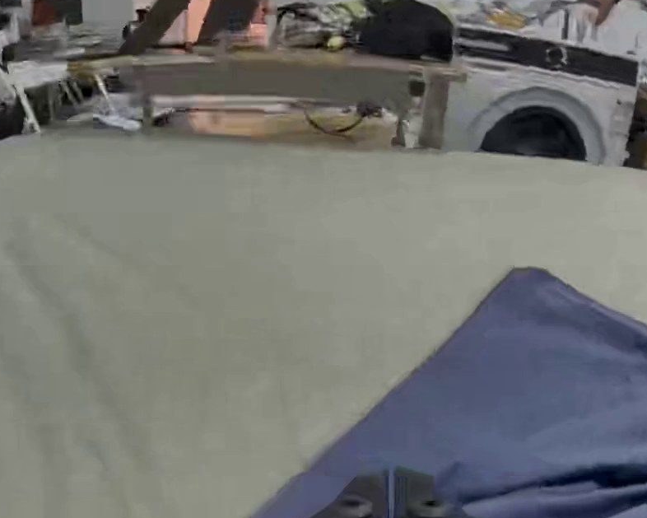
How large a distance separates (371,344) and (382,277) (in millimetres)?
106

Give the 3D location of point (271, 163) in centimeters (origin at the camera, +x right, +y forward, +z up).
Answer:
(-9.1, 78.6, 16.2)

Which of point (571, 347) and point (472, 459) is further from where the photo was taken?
point (571, 347)

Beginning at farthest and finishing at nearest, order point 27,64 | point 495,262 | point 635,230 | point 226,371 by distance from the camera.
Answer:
1. point 27,64
2. point 635,230
3. point 495,262
4. point 226,371

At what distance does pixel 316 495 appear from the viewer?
9.08 inches

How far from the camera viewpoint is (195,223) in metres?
0.54

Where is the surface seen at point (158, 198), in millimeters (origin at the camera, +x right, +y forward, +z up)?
(-225, 613, 81)

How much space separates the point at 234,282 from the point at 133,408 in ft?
0.55

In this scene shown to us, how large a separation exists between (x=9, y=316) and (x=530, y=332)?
0.45 m

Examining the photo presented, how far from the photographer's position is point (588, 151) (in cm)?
122.4

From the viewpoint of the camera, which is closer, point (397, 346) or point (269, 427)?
point (269, 427)

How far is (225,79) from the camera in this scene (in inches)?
45.74

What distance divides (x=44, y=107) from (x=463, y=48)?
10.730ft

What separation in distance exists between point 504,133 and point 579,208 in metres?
0.66

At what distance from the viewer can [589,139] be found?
120.5 centimetres

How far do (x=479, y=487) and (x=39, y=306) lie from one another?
377 mm

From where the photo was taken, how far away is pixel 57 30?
3.47m

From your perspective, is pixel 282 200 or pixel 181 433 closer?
pixel 181 433

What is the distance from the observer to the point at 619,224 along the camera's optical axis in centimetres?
60.9

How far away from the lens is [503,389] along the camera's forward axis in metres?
0.30

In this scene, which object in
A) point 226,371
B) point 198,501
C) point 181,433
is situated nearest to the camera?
point 198,501

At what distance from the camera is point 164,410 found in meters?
0.28

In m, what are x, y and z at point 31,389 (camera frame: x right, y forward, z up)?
(-0.210, 0.288, -0.090)
